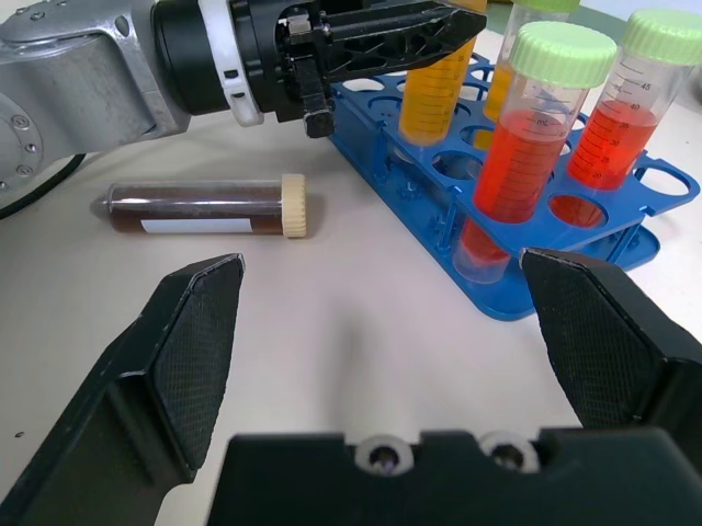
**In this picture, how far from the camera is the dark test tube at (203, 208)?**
roughly 21.8 cm

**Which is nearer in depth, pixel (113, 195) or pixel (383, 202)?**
pixel (113, 195)

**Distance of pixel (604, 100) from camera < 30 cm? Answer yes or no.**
yes

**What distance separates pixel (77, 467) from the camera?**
roughly 5.3 cm

